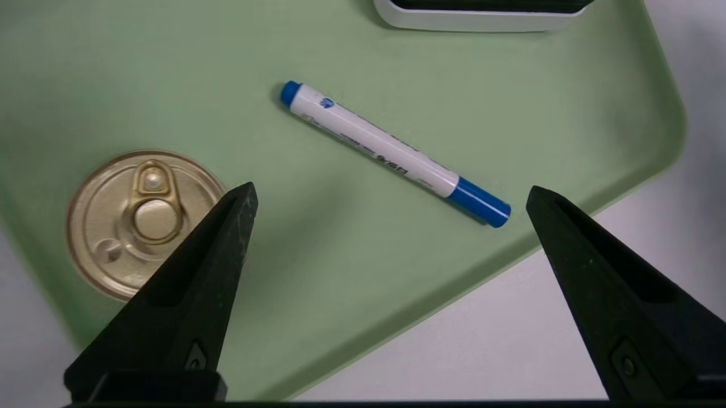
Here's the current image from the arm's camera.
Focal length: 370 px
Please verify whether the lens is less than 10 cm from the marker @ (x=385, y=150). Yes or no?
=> No
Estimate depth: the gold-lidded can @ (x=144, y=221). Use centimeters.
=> The gold-lidded can @ (x=144, y=221) has a depth from the camera of 16 cm.
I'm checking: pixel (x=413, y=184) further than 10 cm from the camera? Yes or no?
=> Yes
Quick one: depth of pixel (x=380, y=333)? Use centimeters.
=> Along the camera's viewing axis, pixel (x=380, y=333) is 21 cm out.
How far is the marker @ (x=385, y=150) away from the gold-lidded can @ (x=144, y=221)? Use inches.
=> The distance from the marker @ (x=385, y=150) to the gold-lidded can @ (x=144, y=221) is 5 in.
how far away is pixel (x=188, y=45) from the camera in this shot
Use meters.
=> Measured from the camera, pixel (x=188, y=45) is 0.19 m away.
